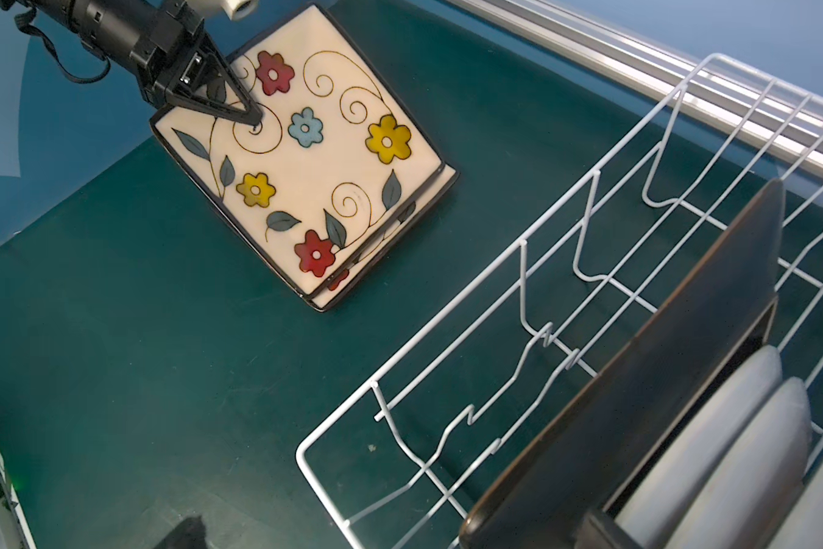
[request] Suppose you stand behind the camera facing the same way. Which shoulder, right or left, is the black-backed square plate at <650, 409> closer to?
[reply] right
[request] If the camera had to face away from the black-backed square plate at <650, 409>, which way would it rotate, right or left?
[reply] left
